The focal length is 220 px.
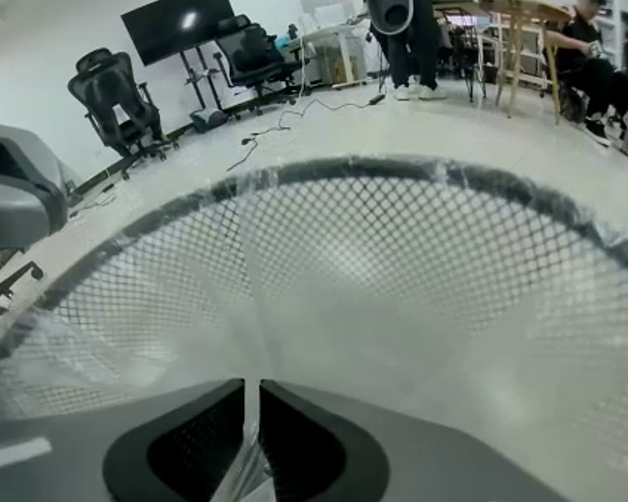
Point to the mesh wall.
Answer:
[419, 276]

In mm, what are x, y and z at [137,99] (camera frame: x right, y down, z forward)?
(-1332, -1306, 1289)

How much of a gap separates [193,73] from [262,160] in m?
2.425

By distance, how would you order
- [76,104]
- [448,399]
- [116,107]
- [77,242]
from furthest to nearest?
[76,104], [116,107], [77,242], [448,399]

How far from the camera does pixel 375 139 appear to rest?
0.904 metres

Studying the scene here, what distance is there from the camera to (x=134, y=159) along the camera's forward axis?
5.357 ft

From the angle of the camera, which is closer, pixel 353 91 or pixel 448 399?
pixel 448 399

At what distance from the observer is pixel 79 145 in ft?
5.809

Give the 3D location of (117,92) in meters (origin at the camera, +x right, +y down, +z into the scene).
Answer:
(-1.412, -1.326, 1.138)

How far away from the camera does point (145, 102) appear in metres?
1.373

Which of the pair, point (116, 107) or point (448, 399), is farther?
point (116, 107)

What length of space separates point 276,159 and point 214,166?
0.371 m

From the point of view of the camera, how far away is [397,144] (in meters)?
0.841

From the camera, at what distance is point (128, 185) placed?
4.360ft

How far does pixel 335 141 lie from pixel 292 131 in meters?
0.429

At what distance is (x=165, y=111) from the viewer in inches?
90.24

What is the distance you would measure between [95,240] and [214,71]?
2608 millimetres

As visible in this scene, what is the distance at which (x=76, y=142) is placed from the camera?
1.728 metres
